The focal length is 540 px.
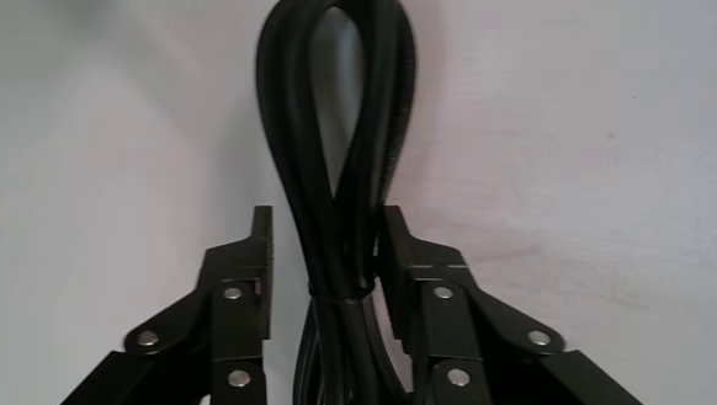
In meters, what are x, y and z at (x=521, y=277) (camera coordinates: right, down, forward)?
(0.051, 0.024, 0.178)

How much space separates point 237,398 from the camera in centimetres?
8.6

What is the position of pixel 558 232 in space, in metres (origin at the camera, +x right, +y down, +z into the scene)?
(0.060, 0.009, 0.169)

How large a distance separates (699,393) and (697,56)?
101mm

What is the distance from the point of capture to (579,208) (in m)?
0.165

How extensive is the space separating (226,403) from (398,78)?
0.333 feet

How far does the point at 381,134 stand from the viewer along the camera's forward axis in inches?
5.93

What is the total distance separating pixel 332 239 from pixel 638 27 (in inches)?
3.80

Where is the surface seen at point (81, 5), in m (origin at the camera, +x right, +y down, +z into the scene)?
(-0.103, -0.074, 0.190)

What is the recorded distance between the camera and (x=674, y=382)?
0.175m

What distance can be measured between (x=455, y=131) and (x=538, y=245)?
0.044m

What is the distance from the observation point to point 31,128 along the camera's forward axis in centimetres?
21.7

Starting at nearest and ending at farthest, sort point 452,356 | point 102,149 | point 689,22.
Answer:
point 452,356
point 689,22
point 102,149

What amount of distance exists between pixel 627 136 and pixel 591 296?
0.165 ft

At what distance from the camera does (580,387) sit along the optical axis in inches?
3.74

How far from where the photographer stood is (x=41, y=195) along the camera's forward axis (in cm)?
22.8

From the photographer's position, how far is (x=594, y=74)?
15.3cm

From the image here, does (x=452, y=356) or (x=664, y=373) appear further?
(x=664, y=373)

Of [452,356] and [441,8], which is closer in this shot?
[452,356]

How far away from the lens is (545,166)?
0.164m

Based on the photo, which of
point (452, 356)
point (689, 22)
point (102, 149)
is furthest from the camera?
point (102, 149)

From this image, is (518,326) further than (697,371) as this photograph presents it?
No

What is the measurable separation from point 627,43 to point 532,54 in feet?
0.075
